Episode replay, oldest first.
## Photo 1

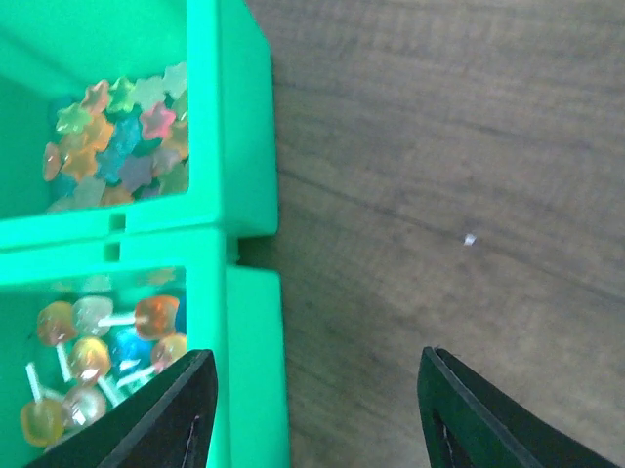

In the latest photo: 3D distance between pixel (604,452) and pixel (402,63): 18 centimetres
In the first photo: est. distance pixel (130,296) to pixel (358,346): 12 centimetres
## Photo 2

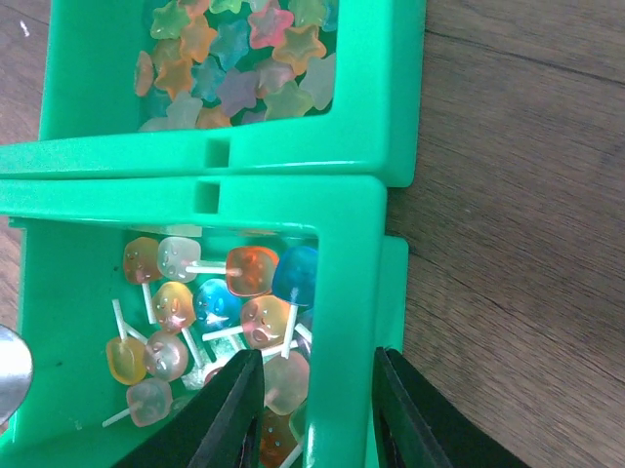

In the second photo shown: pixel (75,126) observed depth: 17 centimetres
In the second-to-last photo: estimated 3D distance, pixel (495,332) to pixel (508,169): 7 centimetres
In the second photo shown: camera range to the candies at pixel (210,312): 16 centimetres
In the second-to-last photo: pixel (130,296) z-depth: 19 centimetres
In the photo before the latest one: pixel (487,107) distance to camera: 17 centimetres
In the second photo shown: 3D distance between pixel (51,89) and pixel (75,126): 2 centimetres
